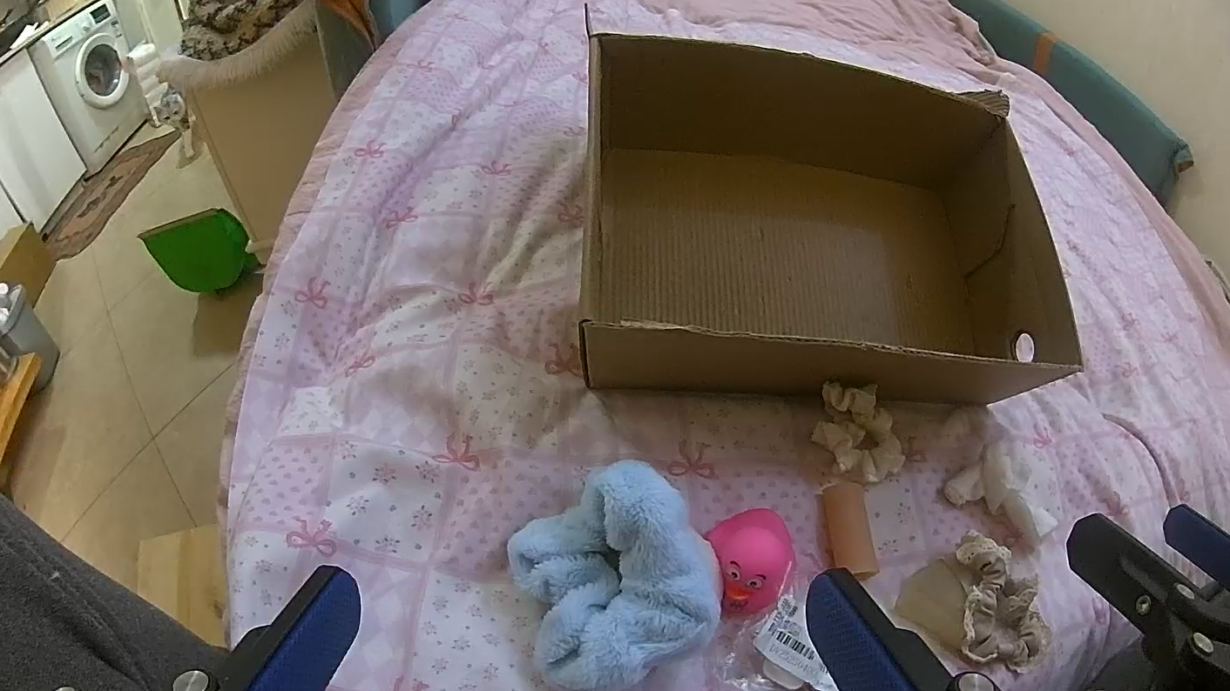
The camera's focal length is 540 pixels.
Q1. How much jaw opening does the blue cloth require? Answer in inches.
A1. roughly 2.7 inches

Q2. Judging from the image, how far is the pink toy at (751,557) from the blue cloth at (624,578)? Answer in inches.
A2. roughly 2.2 inches

